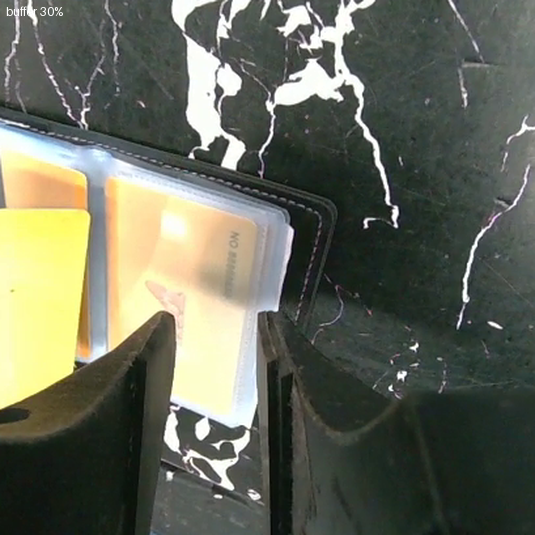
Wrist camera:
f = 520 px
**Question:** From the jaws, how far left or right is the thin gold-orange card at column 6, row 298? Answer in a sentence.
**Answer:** Measured sideways from the fingers, the position of the thin gold-orange card at column 6, row 298 is 6.3 cm to the left.

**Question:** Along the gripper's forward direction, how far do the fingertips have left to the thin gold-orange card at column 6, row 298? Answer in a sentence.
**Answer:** The thin gold-orange card at column 6, row 298 lies ahead of the gripper tips, along the gripper axis, by 0.9 cm.

